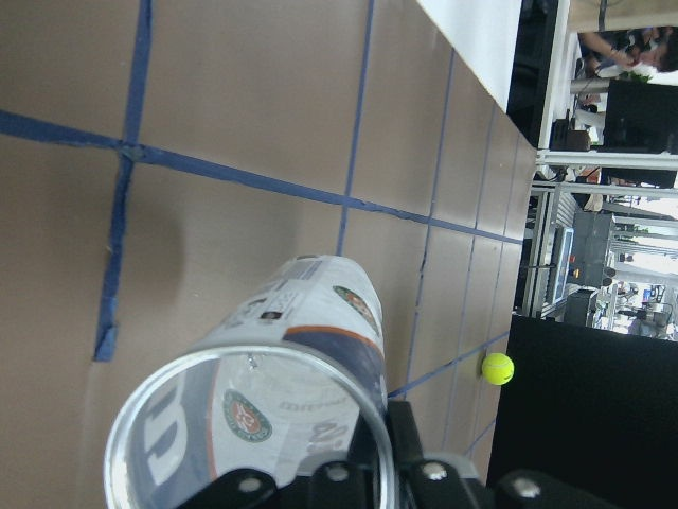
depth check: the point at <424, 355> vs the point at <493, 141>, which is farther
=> The point at <493, 141>.
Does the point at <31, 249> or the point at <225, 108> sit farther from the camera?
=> The point at <225, 108>.
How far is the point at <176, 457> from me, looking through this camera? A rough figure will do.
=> About 7 inches.
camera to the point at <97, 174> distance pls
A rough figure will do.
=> About 10 inches.
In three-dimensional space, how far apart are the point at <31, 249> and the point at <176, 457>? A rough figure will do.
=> About 5 inches.
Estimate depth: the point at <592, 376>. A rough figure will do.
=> About 55 inches.
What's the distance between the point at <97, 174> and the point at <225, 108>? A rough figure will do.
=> About 4 inches.
